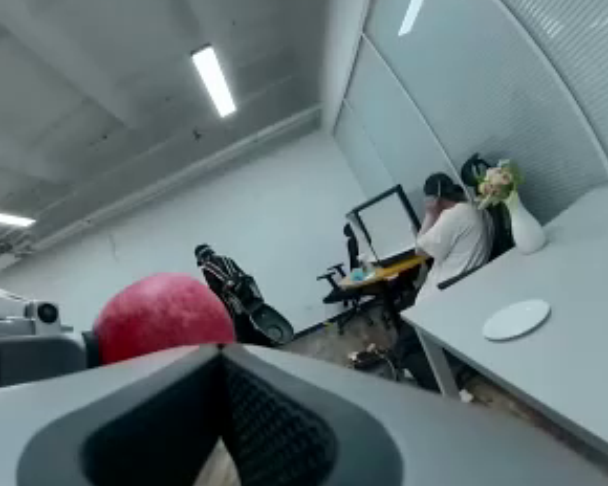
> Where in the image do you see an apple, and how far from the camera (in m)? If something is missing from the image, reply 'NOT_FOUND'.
column 162, row 319, 0.14 m
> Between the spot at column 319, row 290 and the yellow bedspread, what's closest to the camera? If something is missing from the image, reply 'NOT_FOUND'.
NOT_FOUND
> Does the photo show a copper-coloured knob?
no
